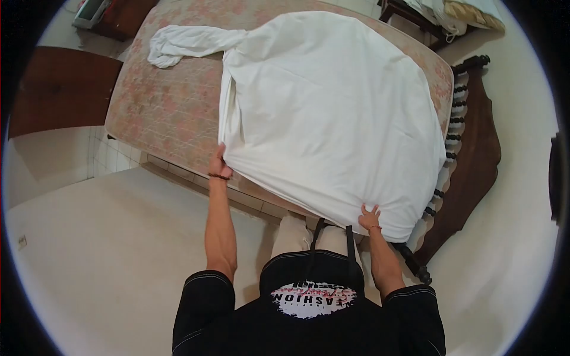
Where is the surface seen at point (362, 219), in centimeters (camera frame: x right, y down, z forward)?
(30.6, 15.3, 65.7)

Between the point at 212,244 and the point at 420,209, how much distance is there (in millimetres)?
848

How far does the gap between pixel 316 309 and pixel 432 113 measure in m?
0.834

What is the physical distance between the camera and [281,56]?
0.608 metres

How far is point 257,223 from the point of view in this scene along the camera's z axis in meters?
1.187

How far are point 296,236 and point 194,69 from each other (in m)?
0.864

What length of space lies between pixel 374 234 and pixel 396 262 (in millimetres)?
154

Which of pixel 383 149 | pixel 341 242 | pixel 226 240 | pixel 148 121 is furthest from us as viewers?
pixel 148 121

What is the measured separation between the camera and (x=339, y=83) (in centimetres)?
63.2

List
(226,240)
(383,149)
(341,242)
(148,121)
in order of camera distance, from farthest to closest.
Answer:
(148,121), (383,149), (341,242), (226,240)

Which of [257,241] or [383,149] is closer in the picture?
[383,149]

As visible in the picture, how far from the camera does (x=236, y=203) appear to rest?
1311mm

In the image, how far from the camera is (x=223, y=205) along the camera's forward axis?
0.472 meters

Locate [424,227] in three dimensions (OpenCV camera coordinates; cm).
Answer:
(70.5, 23.7, 69.7)

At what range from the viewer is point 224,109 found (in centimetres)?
54.2

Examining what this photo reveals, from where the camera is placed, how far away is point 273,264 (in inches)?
32.37

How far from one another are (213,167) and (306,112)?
15.71 inches

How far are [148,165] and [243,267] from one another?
4.480ft

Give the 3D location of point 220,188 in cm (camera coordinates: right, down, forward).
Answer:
(-17.7, 2.4, 49.4)

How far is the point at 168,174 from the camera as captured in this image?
4.240 feet

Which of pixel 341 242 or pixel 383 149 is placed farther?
pixel 383 149

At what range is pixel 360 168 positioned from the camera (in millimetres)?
698

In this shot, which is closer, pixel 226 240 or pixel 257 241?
pixel 226 240
